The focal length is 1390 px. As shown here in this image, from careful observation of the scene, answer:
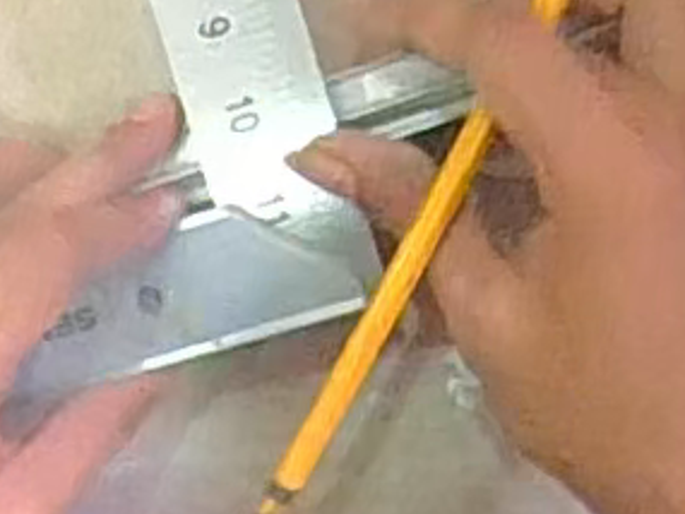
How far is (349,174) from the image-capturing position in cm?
34.2

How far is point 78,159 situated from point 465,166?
10.1 centimetres

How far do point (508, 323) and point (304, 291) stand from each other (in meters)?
0.067

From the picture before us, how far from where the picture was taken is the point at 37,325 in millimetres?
323

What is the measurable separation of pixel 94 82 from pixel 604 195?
0.171 m

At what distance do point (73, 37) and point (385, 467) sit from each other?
16.0 centimetres

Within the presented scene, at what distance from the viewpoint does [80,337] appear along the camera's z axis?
37.2cm

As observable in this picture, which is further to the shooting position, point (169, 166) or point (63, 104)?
point (63, 104)

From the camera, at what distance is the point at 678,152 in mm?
302

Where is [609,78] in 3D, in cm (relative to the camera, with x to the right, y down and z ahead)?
(5.9, -3.9, 30.6)

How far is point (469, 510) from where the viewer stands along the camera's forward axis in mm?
425

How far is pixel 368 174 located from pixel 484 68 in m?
0.043

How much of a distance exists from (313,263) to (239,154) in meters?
0.034

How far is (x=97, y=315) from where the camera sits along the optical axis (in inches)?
14.52

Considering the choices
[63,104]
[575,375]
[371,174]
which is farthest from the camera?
[63,104]

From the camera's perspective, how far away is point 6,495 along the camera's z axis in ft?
1.112

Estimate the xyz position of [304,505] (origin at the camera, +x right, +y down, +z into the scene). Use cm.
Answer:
(-1.2, 7.7, 42.7)

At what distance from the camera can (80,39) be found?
1.333ft

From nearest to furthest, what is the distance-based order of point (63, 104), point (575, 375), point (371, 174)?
point (575, 375) → point (371, 174) → point (63, 104)

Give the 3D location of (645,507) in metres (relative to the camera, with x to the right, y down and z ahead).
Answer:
(0.069, 0.057, 0.315)

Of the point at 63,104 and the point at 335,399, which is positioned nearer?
the point at 335,399

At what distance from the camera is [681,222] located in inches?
11.80

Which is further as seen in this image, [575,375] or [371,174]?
[371,174]
